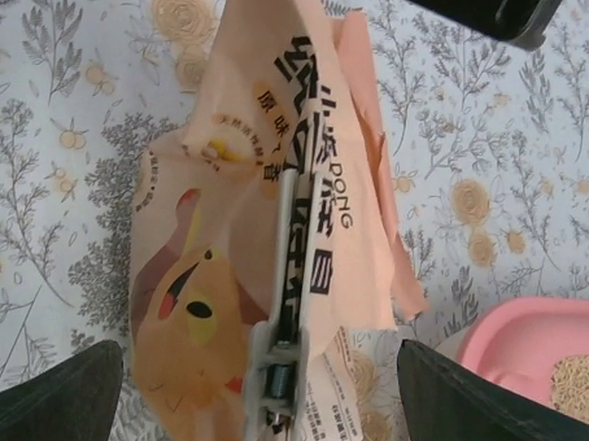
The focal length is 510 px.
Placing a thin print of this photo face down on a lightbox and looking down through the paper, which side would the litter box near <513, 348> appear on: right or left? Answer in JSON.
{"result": "left"}
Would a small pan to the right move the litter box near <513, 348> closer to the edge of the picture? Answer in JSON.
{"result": "no"}
